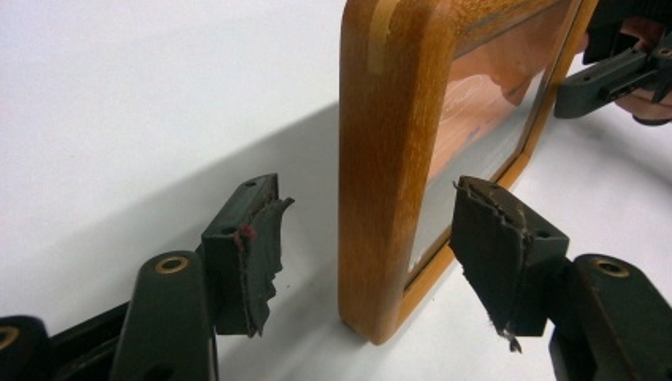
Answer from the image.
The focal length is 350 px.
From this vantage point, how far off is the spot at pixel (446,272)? 17.2 cm
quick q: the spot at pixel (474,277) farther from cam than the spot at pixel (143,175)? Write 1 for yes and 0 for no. 0
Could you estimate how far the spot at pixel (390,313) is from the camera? 12.3 cm
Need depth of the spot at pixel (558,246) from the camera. 6.9 cm
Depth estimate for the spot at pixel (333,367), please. 13.2 cm
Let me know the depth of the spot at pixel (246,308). 7.5 cm
